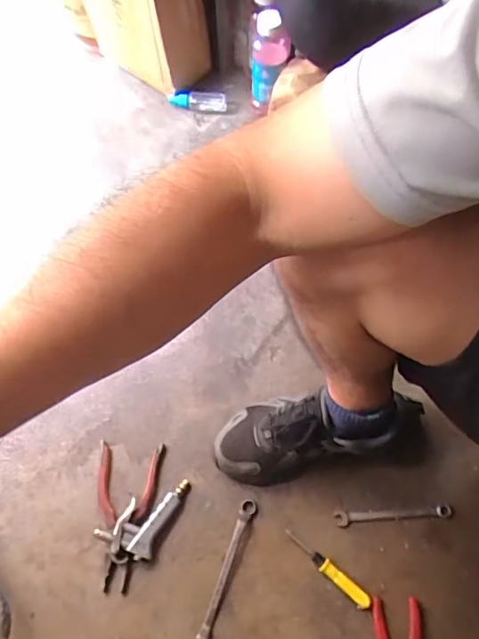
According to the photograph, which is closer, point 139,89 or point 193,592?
point 193,592

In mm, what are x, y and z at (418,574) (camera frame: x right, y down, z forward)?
(238, 340, 678)

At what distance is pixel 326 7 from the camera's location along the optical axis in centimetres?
86.2

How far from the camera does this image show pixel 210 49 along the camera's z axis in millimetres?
1642

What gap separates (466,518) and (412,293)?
0.520 m

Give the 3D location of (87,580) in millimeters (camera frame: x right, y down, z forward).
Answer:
(-201, 346, 673)

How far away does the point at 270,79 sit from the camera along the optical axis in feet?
3.215

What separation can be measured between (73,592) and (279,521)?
0.287 metres

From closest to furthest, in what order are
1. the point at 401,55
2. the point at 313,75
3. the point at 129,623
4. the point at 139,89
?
the point at 401,55
the point at 129,623
the point at 313,75
the point at 139,89

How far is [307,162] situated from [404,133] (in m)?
0.048

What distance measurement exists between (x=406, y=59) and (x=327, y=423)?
0.461 meters

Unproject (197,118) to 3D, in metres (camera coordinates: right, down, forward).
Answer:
(-0.090, -0.426, 1.078)

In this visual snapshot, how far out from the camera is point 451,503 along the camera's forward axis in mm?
722

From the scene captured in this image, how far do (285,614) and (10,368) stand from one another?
1.843 feet

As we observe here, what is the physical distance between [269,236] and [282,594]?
55.5cm

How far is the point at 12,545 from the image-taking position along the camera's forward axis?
0.696m

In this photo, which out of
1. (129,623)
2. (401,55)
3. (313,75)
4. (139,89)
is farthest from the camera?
(139,89)

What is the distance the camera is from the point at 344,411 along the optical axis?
0.613 metres

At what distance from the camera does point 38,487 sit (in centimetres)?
72.8

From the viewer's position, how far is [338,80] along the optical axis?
27.1 cm

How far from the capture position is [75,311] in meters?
0.264

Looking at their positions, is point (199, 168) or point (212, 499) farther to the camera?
point (212, 499)
